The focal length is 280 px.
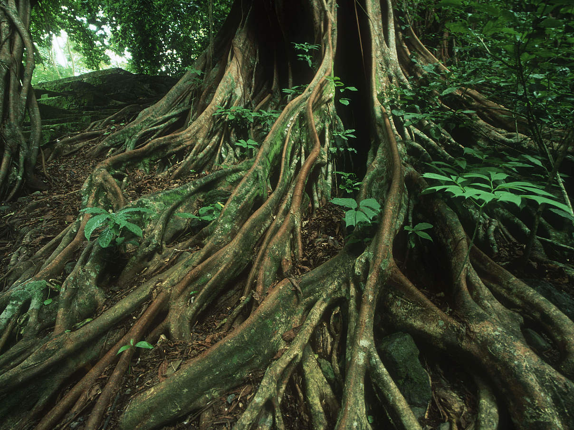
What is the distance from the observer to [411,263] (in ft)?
7.13

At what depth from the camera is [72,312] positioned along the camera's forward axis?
2004 millimetres

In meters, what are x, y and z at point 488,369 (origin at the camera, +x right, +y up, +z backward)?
(1.05, -0.81, -1.46)

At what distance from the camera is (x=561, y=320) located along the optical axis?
158 cm

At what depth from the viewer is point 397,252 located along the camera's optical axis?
2.20 meters

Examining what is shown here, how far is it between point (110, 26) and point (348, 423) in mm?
11926

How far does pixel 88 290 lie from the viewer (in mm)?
2094

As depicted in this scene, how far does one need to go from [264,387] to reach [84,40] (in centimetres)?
1219

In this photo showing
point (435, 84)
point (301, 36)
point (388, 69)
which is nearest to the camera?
point (435, 84)

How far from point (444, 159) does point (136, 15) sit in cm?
935

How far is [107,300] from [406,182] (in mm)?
2647

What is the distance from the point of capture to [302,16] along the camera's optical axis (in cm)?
477

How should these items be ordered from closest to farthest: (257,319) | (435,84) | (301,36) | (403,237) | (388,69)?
(257,319) < (403,237) < (435,84) < (388,69) < (301,36)

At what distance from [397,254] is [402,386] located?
0.93 meters

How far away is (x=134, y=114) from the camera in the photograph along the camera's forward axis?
19.8 feet

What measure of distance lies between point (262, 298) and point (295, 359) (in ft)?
1.55

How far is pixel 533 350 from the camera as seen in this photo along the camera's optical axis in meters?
1.62

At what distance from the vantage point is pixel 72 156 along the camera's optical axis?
15.4ft

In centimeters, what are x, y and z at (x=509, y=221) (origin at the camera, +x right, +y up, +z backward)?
(184, -6, -232)

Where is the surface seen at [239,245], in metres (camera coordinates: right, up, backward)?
(-0.39, -0.25, -2.29)

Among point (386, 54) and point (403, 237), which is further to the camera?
point (386, 54)

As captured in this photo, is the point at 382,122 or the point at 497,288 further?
the point at 382,122

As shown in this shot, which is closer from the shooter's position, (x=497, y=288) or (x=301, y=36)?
(x=497, y=288)
